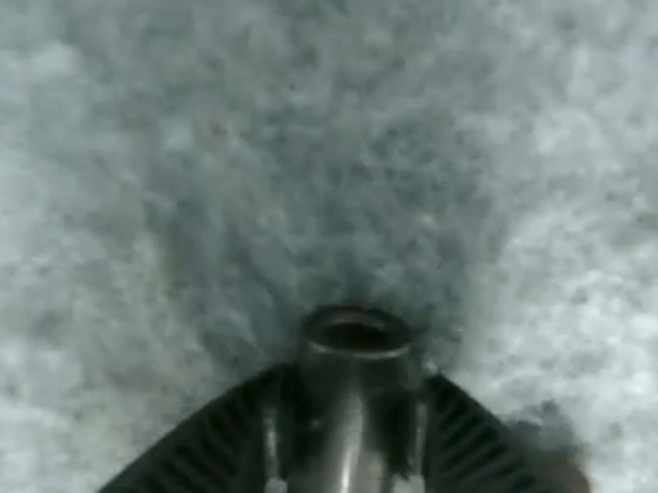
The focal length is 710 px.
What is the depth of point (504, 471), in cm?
9.8
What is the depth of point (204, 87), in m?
0.10
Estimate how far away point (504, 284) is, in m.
0.11
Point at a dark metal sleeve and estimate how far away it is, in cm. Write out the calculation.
Position in the image: (341, 452)
Opposite edges: (294, 416), (409, 431)
Apparent size = √((409 − 294)² + (431 − 416)²) = 116 px
Physical size ≈ 1.8 cm
Depth = focal length × physical size ÷ apparent size = 710 × 1.8 ÷ 116 = 11.0 cm
